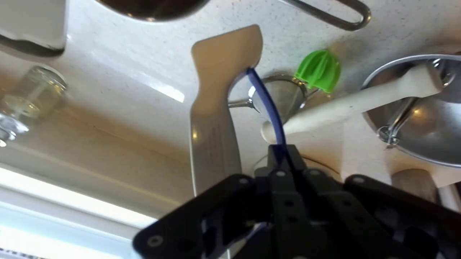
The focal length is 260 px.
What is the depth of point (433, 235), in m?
0.095
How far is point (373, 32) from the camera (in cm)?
35.3
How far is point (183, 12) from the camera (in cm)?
26.4
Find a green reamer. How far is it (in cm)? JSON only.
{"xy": [319, 70], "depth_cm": 35.8}
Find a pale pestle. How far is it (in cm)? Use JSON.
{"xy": [357, 102], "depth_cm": 37.3}
